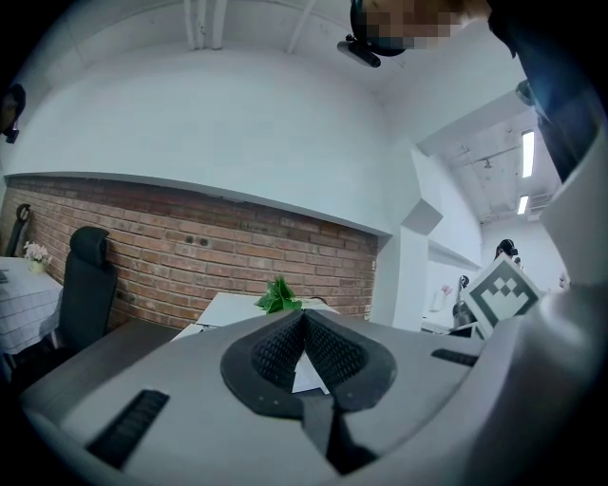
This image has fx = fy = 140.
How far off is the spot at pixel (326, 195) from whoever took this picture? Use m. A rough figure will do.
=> 0.69 m
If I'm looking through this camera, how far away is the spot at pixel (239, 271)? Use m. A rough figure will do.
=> 0.63 m
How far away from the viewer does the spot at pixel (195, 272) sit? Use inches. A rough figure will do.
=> 22 in
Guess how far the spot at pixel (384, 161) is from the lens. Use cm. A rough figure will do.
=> 94 cm
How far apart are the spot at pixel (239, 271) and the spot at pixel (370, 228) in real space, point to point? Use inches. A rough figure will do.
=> 29 in
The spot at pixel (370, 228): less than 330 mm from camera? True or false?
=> False
